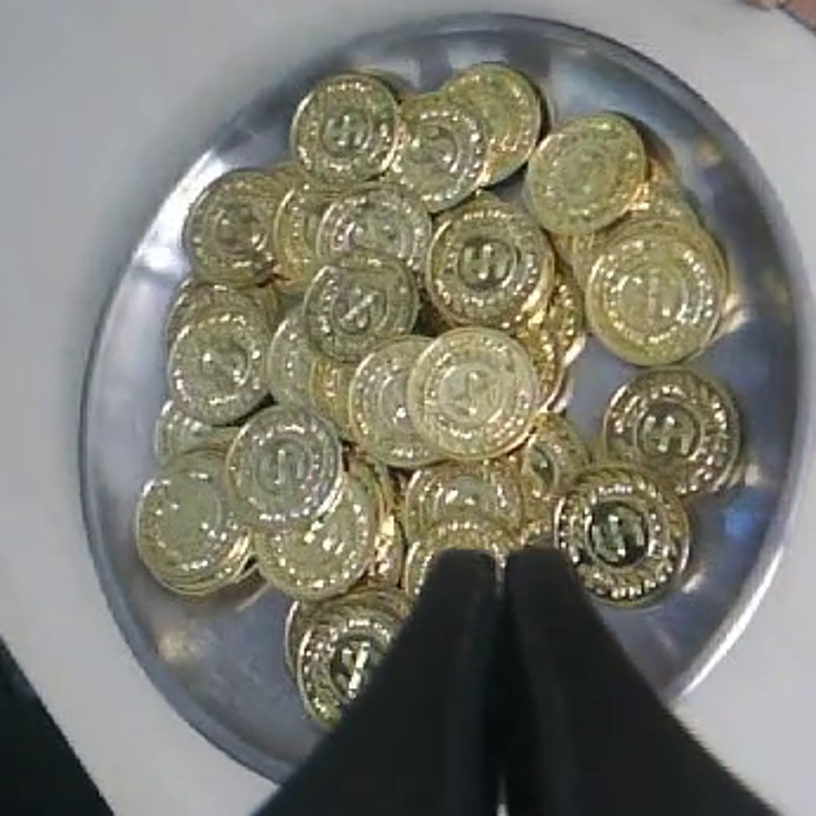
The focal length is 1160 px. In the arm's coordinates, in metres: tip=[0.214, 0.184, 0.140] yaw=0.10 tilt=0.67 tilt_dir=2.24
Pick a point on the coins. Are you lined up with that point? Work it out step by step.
Coins: at (446, 364)
Where the gripper would land, going straight down: (744, 594)
Offset right in the picture ≈ -0.076 m
Offset up in the picture ≈ 0.055 m
Picture right, in the arm's axes = (cos(yaw), sin(yaw)) = (cos(0.10), sin(0.10)) = (0.995, 0.100)
Picture up, in the arm's axes = (-sin(yaw), cos(yaw)) = (-0.100, 0.995)
Move = offset right * picture right + offset up * picture up = -0.076 * (0.995, 0.100) + 0.055 * (-0.100, 0.995) = (-0.081, 0.047) m
Goal = tip + move = (0.214, 0.184) + (-0.081, 0.047) = (0.133, 0.231) m
Distance to move = sqrt((-0.081)^2 + 0.047^2) = 0.094 m
Lined up (within 0.02 m)? 0.094 >= 0.02, so no
